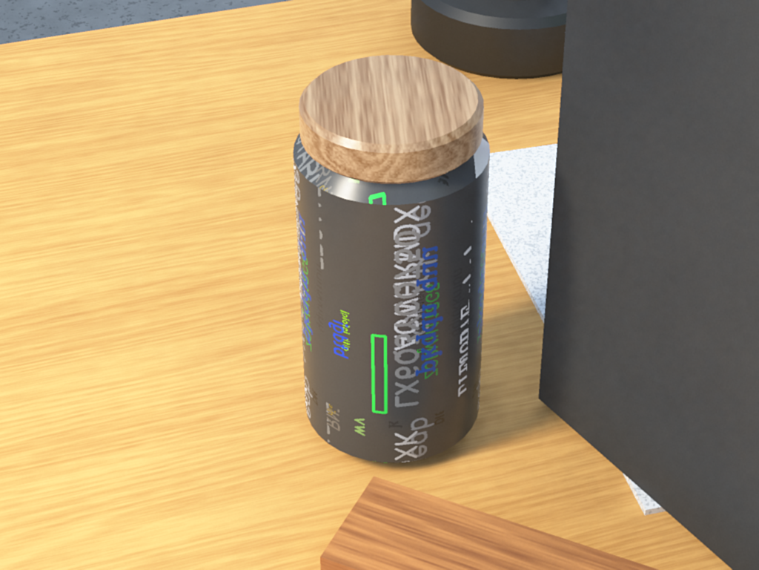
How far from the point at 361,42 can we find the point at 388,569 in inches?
15.77

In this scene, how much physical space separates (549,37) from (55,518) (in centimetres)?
37.0

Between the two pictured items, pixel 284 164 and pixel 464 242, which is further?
pixel 284 164

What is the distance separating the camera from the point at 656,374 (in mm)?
526

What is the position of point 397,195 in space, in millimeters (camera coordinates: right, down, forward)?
(6, -29, 497)

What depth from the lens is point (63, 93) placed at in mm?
791

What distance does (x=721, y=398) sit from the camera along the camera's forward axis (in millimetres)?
500

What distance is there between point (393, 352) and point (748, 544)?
0.136m

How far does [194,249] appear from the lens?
0.683 m

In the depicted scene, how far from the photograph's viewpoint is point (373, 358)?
0.537m

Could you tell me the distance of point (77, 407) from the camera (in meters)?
0.601

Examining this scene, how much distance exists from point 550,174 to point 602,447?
0.618ft

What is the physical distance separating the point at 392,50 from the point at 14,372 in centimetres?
30.3

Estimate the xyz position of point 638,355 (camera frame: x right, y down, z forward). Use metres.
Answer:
(0.089, 0.024, 0.531)

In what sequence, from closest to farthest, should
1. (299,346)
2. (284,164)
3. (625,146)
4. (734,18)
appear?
(734,18) → (625,146) → (299,346) → (284,164)

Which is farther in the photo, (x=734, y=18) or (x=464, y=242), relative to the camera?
(x=464, y=242)

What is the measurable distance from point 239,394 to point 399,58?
155 mm

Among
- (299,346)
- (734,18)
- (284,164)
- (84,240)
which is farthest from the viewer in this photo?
(284,164)

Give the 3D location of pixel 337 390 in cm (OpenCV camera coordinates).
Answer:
(-1.5, 3.8, 55.4)

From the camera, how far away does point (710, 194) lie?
46.9 cm

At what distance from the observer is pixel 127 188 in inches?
28.42

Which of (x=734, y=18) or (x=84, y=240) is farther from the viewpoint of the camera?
(x=84, y=240)

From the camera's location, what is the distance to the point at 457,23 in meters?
0.786
